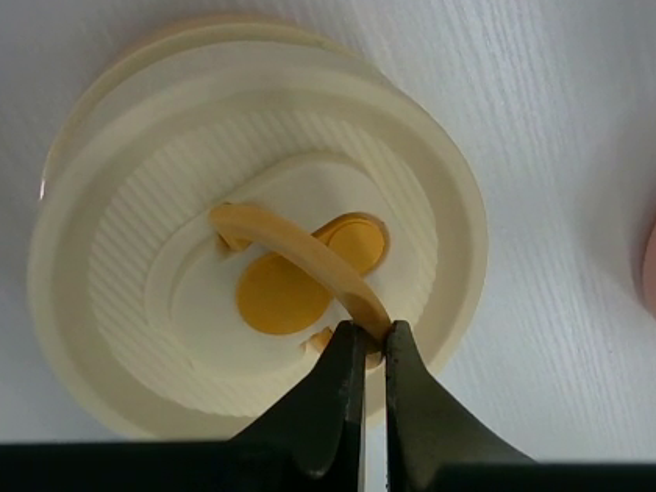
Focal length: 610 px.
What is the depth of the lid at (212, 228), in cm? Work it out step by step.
True span ≈ 11.0 cm
Endpoints: (29, 289), (454, 148)
Apparent span = √((454 − 29)² + (289 − 148)²) = 448 px
Distance = focal length × true span / apparent span = 610 × 11.0 / 448 = 15.0 cm
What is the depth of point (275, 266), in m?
0.15
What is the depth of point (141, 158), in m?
0.14
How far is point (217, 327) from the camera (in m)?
0.16
